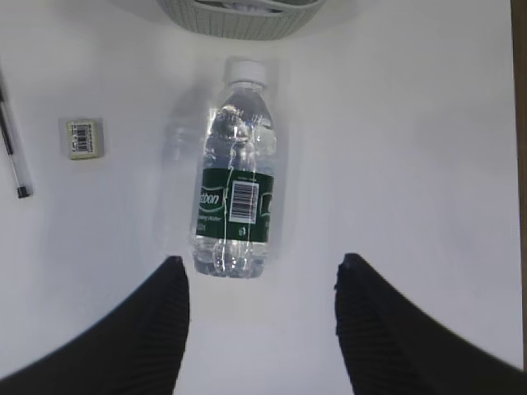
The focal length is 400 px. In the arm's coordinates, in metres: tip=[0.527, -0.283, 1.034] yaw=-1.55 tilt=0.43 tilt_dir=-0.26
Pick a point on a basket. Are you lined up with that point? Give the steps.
Basket: at (242, 20)
Going straight down, the gripper lands at: (225, 212)
Gap right in the picture ≈ 0.015 m
Gap up in the picture ≈ 0.151 m
Picture right, in the arm's axes = (cos(yaw), sin(yaw)) = (cos(-1.55), sin(-1.55)) = (0.021, -1.000)
Picture up, in the arm's axes = (-sin(yaw), cos(yaw)) = (1.000, 0.021)
Move = gap right × picture right + gap up × picture up = 0.015 × (0.021, -1.000) + 0.151 × (1.000, 0.021) = (0.151, -0.012) m
New position = tip + move = (0.527, -0.283) + (0.151, -0.012) = (0.678, -0.295) m
Distance to move = √(0.151² + (-0.012)²) = 0.151 m
Lined up (within 0.02 m)? 0.151 ≥ 0.02, so no
